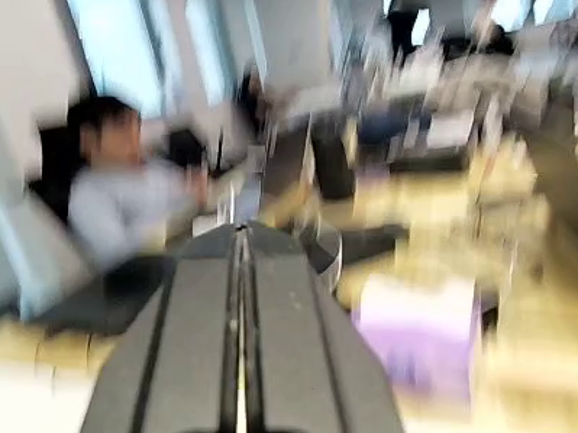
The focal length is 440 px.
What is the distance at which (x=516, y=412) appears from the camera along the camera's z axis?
18.43 inches

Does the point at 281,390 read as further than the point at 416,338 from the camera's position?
No

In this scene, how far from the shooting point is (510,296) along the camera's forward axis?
2.278 feet

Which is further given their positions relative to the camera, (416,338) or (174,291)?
(416,338)

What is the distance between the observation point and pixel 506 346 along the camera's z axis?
58.0 cm

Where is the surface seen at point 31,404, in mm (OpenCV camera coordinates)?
(-349, 255, 568)

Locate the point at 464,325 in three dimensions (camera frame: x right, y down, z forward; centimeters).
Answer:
(18.7, 11.7, 50.1)

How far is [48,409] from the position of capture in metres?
0.55

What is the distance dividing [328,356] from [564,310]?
2.259 ft

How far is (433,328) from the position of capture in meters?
0.50

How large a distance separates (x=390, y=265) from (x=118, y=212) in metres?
0.79

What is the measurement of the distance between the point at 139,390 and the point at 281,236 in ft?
0.14

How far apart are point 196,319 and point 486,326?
633 millimetres

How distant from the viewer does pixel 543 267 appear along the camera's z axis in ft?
2.50

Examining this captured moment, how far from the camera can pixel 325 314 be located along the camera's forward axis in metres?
0.07

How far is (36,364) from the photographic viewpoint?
0.67m

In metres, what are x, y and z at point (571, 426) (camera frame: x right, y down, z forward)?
(0.261, 0.195, 0.444)

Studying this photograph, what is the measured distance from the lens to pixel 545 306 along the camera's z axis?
0.66 meters

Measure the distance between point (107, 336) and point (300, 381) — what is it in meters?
0.74

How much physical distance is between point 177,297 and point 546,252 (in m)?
0.86
